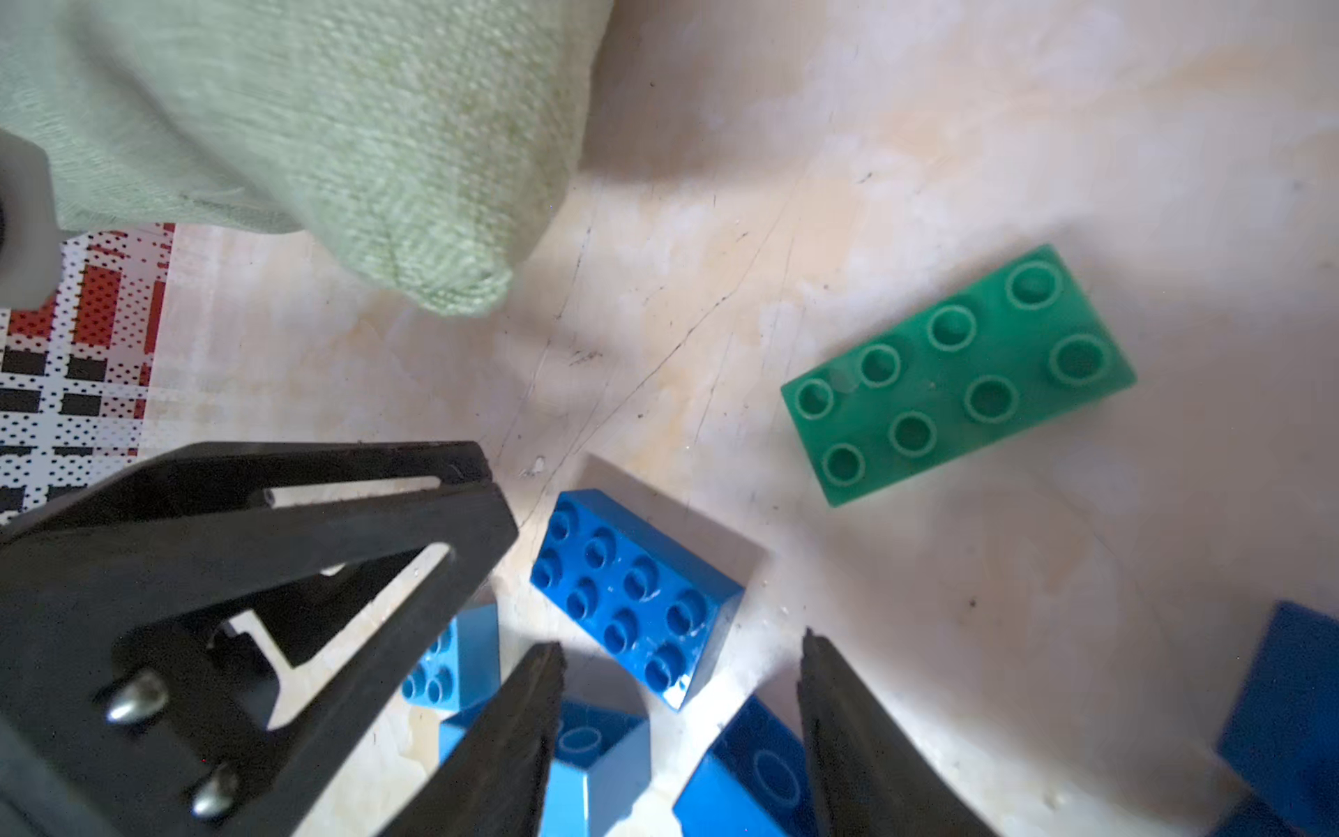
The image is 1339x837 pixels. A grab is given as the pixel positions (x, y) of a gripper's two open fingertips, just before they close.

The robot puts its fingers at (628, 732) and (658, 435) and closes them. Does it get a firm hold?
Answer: No

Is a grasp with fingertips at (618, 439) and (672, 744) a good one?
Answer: No

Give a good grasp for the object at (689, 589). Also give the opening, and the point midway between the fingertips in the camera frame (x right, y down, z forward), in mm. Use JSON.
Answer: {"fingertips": [[607, 661], [670, 501]], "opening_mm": 55, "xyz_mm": [-11, 52, 154]}

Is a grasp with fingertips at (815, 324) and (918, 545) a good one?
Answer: Yes

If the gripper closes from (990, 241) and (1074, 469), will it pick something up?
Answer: Yes

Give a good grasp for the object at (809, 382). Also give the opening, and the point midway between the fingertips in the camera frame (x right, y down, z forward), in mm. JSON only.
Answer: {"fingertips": [[882, 298], [990, 503]], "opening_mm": 54, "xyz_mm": [65, -4, 118]}

